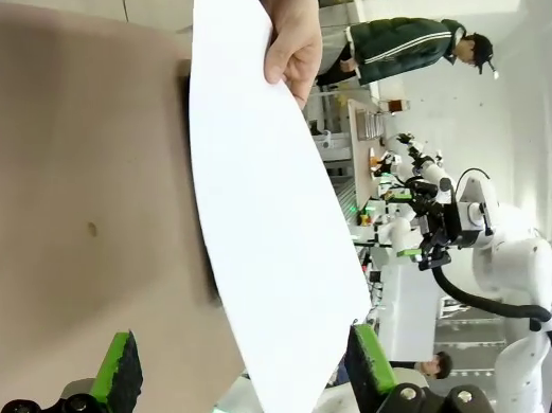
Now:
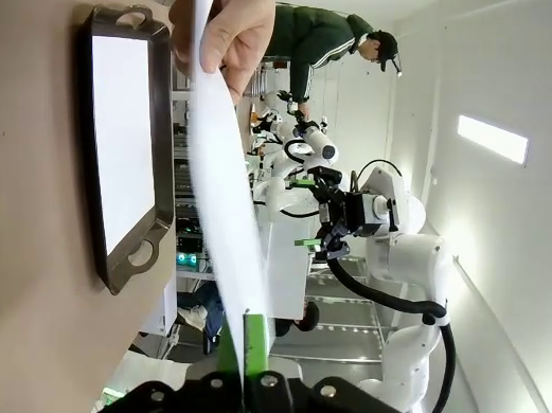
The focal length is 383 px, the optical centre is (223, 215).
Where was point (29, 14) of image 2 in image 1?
[141, 69]
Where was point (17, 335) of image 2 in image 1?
[139, 326]
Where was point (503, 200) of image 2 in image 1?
out of view
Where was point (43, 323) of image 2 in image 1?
[164, 322]
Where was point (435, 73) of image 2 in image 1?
[542, 92]
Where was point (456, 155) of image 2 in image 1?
out of view
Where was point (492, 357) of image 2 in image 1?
out of view
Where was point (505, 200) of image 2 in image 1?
out of view
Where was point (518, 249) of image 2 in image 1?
out of view
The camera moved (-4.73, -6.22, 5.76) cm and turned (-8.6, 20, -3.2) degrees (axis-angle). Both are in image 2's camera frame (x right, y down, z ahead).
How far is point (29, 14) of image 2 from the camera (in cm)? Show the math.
Match in image 1: (141, 69)
Lens distortion: too large to triangulate
Depth by eye ≈ 30.9 cm
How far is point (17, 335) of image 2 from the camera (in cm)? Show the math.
Match in image 1: (139, 326)
Lens distortion: too large to triangulate
Depth by eye ≈ 34.5 cm
